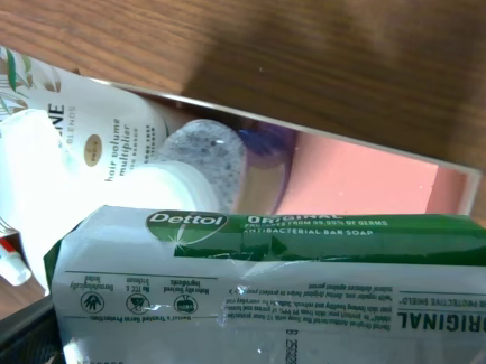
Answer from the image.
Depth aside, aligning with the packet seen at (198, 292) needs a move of 1.3 cm to the left and 2.3 cm up.
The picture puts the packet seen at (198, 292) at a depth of 6.7 cm.
